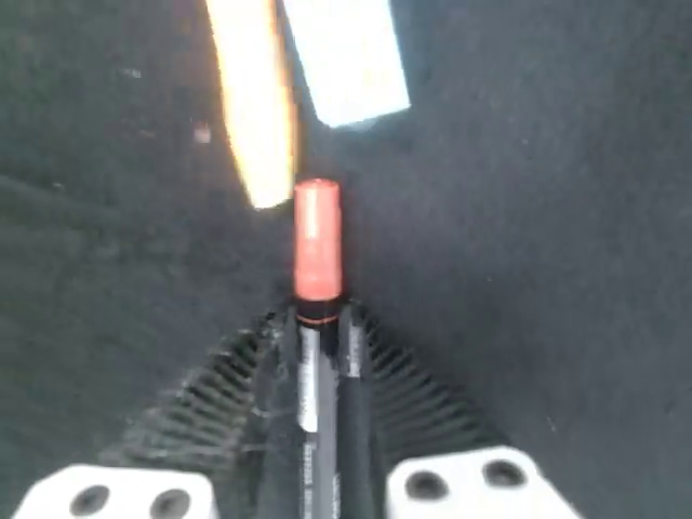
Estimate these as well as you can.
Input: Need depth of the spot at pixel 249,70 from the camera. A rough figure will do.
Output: 10 cm
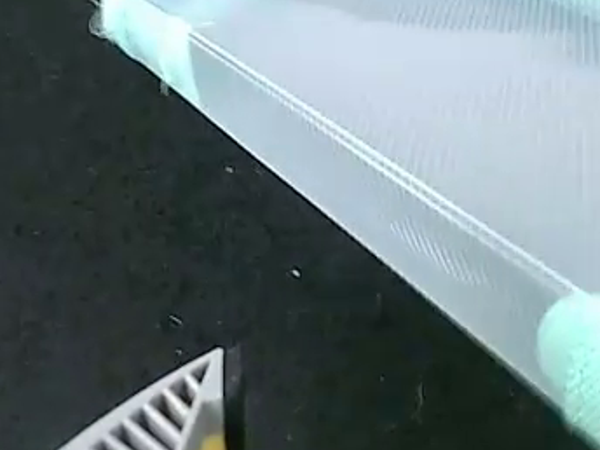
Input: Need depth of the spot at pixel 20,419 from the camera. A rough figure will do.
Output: 23 cm
